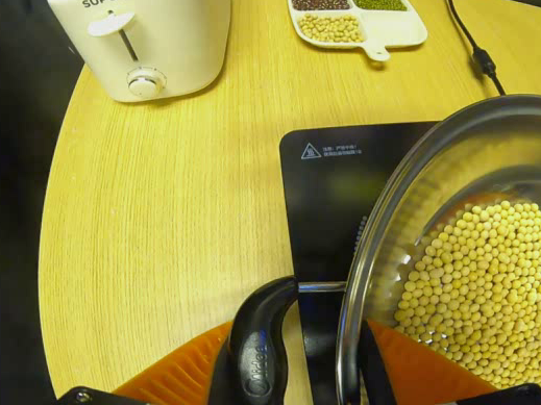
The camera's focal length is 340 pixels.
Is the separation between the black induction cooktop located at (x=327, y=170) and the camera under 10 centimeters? no
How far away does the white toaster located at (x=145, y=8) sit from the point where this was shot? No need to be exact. 18 centimeters
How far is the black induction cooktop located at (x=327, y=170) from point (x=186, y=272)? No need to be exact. 13 centimeters
